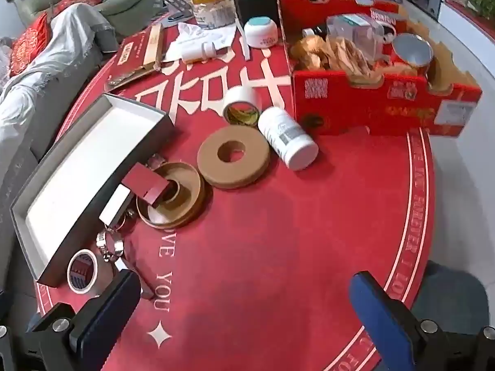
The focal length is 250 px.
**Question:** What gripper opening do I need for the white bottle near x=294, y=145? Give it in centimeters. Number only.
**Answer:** 3.7

